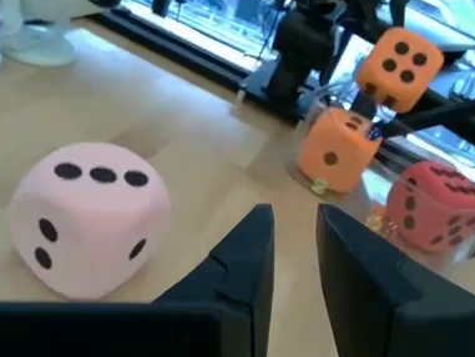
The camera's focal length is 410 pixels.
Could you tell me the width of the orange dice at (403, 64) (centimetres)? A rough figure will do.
approximately 8 centimetres

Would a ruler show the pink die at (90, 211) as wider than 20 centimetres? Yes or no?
no

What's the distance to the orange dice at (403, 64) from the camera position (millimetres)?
approximately 499 millimetres

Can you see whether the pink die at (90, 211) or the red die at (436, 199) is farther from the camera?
the red die

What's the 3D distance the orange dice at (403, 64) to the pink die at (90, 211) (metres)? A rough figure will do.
approximately 0.41 metres

